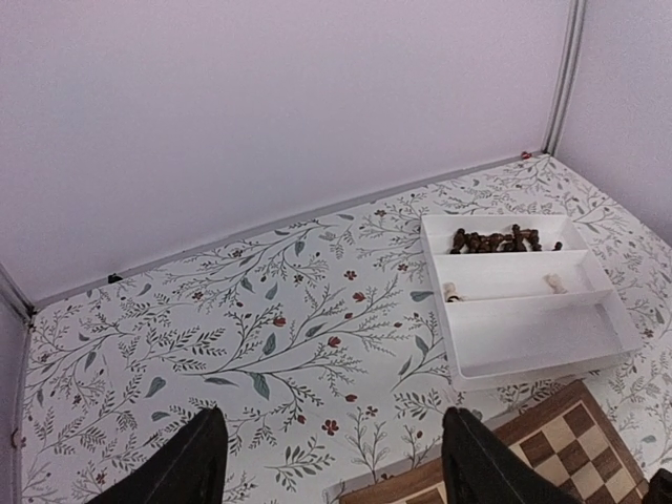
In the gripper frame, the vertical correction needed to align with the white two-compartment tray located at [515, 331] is 18 centimetres down.
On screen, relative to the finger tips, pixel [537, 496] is lower.
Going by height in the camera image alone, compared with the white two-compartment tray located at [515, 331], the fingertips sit lower.
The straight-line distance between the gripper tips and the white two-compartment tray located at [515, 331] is 38 centimetres.
